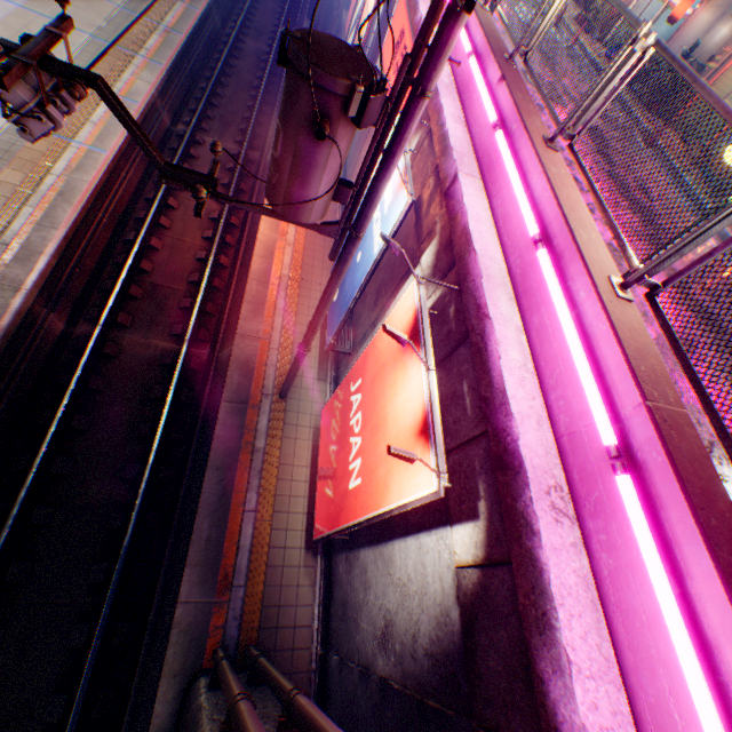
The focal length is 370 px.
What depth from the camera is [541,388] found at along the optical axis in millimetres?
3672

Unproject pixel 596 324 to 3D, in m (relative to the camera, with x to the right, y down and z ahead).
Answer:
(2.03, -0.37, 3.23)

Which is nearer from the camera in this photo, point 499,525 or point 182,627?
point 499,525

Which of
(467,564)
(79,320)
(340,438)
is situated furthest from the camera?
(79,320)

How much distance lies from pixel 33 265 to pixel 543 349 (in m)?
11.0

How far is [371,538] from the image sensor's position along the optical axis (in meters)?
6.06

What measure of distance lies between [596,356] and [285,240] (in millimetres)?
10837

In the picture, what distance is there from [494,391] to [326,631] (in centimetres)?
638

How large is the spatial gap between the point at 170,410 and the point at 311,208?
23.4 ft

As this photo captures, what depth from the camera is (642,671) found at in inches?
95.3

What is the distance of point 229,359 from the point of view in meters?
9.99

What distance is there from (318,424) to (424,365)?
19.6 feet

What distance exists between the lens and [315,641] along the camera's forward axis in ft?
23.3

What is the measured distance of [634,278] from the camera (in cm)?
329

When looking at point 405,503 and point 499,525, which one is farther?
point 405,503

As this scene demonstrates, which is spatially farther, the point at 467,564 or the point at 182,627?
the point at 182,627

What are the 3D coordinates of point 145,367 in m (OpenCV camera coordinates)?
(-5.79, 0.05, 9.63)

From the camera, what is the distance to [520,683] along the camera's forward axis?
2848 mm

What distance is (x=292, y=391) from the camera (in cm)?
951

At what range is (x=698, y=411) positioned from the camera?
17.4ft

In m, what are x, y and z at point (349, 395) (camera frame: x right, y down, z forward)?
(-0.29, 0.51, 6.34)

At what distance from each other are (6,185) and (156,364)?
18.9 feet

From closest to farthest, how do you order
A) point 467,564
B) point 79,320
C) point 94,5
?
point 467,564, point 79,320, point 94,5
